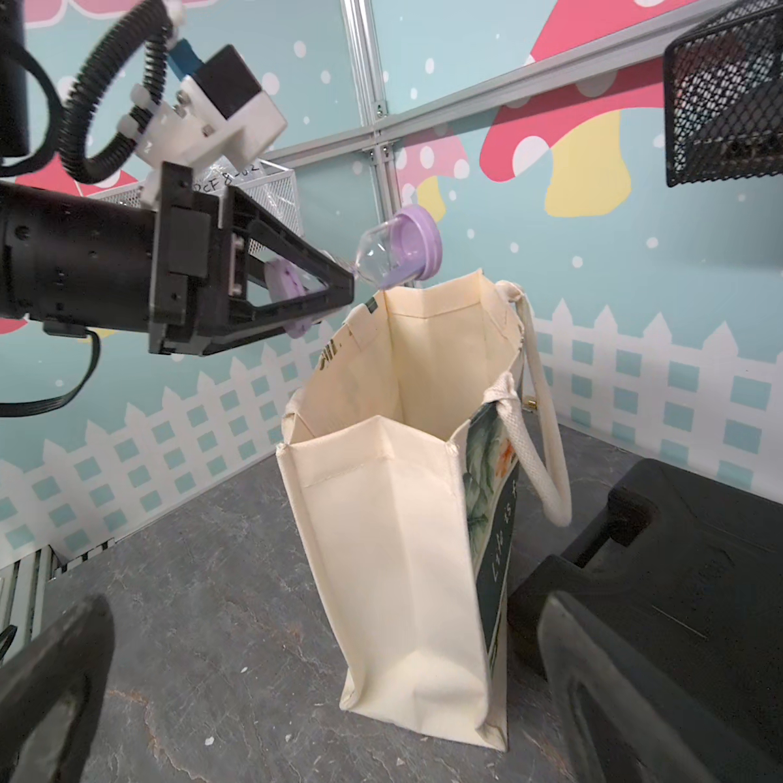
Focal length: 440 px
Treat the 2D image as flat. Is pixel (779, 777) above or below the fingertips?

below

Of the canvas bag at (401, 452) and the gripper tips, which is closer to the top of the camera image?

the canvas bag at (401, 452)

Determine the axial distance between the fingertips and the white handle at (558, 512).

18.3 centimeters

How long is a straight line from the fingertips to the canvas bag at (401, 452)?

18.1 centimeters

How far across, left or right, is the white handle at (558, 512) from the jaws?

right by 16.4 centimeters

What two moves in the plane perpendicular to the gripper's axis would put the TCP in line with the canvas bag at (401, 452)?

right by 4.3 centimeters, down by 7.0 centimeters

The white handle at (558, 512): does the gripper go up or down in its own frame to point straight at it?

down

